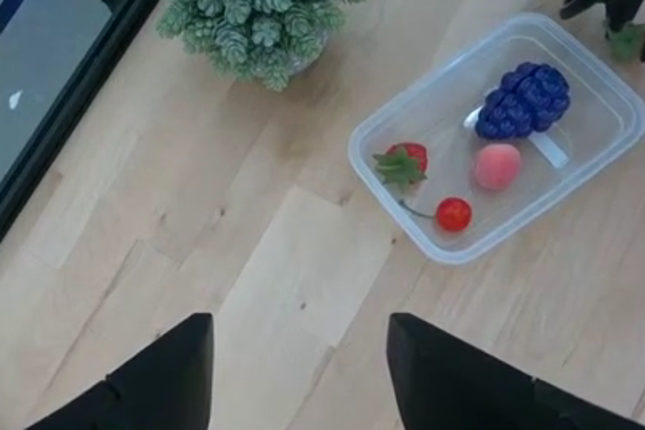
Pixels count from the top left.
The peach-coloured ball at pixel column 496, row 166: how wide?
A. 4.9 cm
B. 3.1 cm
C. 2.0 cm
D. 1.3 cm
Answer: B.
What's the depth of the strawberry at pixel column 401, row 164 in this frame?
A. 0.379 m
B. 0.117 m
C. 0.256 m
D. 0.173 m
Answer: A.
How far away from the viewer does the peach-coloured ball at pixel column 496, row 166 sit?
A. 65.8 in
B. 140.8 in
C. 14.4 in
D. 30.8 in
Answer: C.
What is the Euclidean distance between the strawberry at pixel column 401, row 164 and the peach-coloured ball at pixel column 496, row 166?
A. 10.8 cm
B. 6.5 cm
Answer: B.
